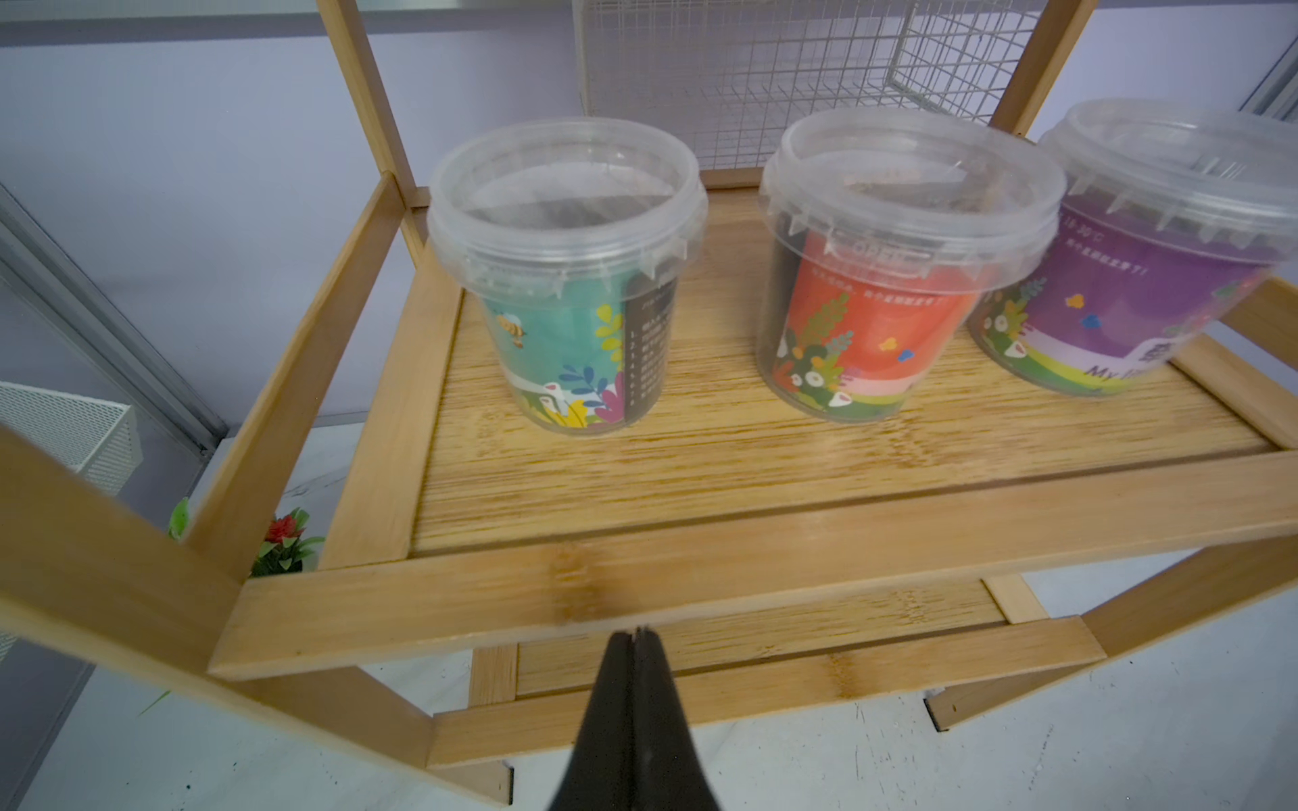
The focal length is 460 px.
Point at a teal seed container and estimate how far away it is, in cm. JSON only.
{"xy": [576, 282], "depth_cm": 9.9}
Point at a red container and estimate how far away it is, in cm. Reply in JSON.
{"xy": [870, 315], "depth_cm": 11.6}
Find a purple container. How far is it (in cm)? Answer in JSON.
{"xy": [1123, 295], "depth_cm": 12.5}
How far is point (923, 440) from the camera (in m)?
0.142
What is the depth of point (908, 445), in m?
0.141
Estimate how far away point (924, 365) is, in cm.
13.0
